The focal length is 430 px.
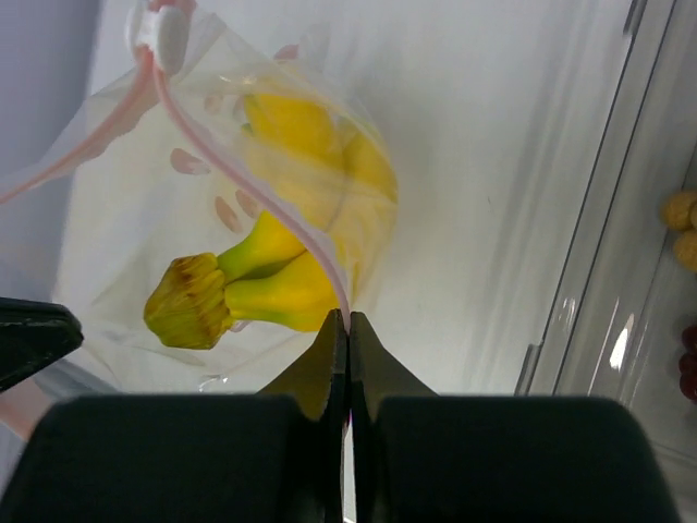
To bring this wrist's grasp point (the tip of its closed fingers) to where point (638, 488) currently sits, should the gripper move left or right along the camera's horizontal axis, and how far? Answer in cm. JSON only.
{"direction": "right", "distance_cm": 2.2}

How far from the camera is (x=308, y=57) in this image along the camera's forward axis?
422mm

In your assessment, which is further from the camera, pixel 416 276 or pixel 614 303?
pixel 416 276

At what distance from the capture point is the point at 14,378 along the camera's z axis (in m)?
0.140

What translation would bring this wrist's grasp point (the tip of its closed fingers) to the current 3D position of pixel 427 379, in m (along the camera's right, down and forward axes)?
(0.066, 0.078, 0.216)

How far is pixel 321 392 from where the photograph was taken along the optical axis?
80mm

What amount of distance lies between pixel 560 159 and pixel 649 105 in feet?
0.217

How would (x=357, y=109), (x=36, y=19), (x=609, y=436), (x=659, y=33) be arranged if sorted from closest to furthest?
(x=609, y=436) < (x=659, y=33) < (x=357, y=109) < (x=36, y=19)

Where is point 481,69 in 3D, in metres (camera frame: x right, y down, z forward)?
(0.106, -0.162, 0.349)

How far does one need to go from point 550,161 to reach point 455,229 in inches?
3.47

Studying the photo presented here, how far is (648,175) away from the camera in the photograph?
298 millimetres

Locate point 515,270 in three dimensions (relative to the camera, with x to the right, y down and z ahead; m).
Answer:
(0.128, 0.004, 0.336)

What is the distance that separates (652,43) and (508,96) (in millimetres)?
100

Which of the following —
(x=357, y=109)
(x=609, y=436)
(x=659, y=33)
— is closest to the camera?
(x=609, y=436)

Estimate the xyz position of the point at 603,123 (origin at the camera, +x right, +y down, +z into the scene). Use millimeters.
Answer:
(185, -105, 311)

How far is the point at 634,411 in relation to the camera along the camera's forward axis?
299mm

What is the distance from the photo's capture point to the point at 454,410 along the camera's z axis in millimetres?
34

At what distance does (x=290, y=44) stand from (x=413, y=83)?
14.6 cm

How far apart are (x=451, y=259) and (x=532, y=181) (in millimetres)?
88

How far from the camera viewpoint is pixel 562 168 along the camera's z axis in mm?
323

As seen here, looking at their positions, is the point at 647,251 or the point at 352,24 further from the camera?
the point at 352,24

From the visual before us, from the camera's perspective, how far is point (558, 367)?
0.321 metres

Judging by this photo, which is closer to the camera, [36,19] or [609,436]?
[609,436]

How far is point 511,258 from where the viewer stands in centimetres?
33.8

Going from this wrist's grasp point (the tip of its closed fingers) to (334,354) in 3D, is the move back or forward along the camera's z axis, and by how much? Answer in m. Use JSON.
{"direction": "back", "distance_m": 0.046}

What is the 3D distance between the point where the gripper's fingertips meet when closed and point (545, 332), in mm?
233

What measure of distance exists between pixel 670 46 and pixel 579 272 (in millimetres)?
168
